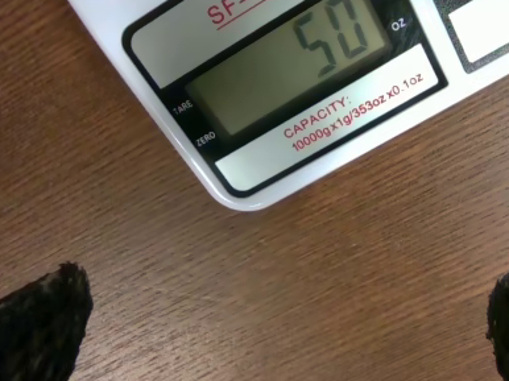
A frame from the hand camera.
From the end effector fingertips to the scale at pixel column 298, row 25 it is 0.065 m.
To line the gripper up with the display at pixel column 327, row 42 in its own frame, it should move 0.009 m right and 0.047 m up.
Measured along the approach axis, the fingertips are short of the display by 0.040 m.
